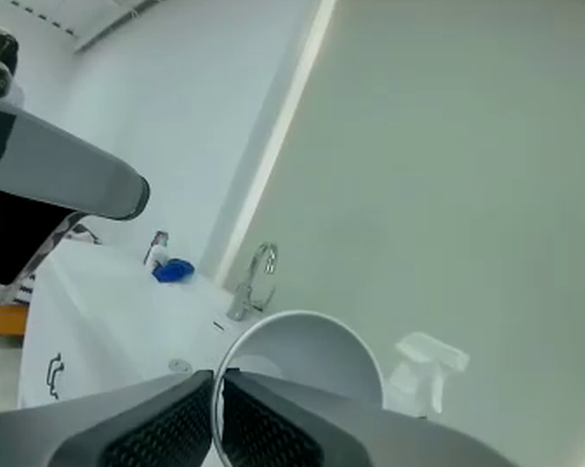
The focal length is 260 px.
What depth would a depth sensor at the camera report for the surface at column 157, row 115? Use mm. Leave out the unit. 1288
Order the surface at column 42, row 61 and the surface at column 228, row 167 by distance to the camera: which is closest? surface at column 228, row 167
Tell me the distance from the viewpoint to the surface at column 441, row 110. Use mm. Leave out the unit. 849
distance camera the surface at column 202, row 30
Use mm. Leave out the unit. 1290
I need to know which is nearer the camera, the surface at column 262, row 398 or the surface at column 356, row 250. surface at column 262, row 398
